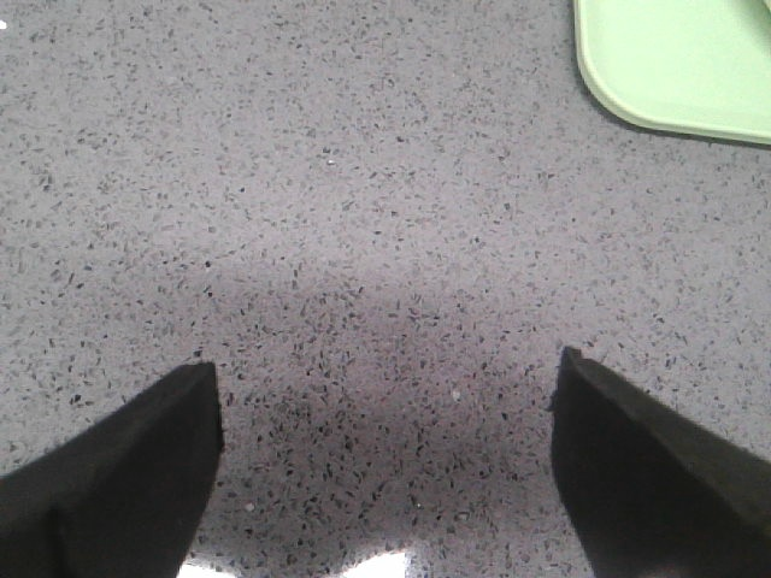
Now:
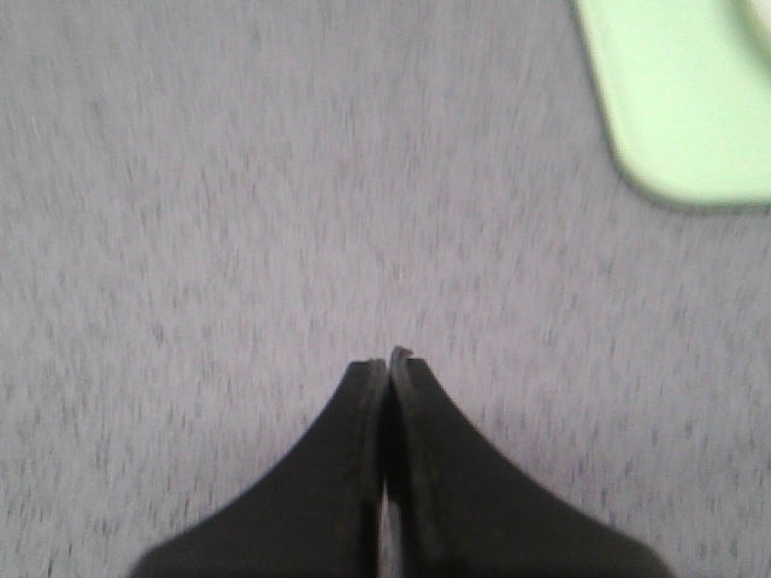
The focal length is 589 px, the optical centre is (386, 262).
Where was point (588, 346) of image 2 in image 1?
[512, 255]
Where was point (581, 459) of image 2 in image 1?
[485, 365]
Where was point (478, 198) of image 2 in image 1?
[428, 79]
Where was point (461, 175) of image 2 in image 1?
[414, 49]
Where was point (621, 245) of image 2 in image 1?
[565, 154]
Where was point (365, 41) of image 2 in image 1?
out of view
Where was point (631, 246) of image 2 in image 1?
[575, 157]
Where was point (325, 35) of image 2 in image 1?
out of view
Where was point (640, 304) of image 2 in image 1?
[571, 219]
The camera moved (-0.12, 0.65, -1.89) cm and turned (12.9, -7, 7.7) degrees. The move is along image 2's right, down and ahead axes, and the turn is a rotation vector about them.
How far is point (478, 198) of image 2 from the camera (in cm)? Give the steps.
Same point in image 1: (428, 79)
Lens distortion: small
Without the rotation = (428, 79) rotated by (-12.9, 7, -7.7) degrees = (482, 207)
Shift in y = 207 - 198 = 9 px, too small to triangulate
Depth ≈ 28.7 cm
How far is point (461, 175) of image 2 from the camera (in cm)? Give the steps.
Same point in image 1: (414, 49)
Lens distortion: small
Without the rotation = (414, 49) rotated by (-12.9, 7, -7.7) degrees = (464, 182)
Shift in y = 182 - 175 = 7 px, too small to triangulate
Depth ≈ 29.4 cm
